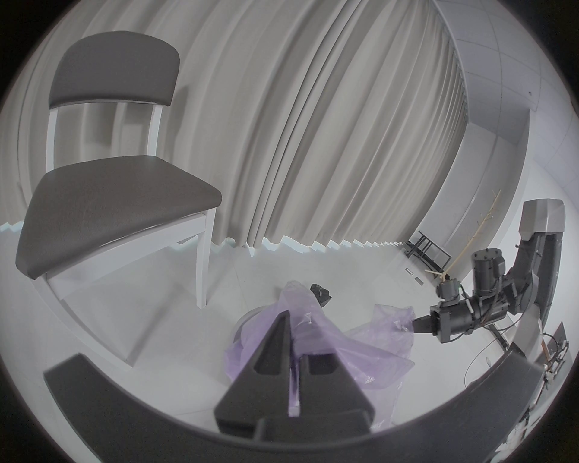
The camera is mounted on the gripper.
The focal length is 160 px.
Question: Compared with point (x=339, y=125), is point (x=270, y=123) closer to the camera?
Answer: Yep.

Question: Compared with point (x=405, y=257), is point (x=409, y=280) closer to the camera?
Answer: Yep.

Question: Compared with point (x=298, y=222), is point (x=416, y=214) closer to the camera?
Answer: Nope.

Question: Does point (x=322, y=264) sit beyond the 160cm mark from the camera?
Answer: Nope.

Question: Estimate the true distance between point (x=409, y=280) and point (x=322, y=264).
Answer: 116.9cm.

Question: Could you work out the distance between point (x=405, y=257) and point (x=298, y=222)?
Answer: 197.3cm.

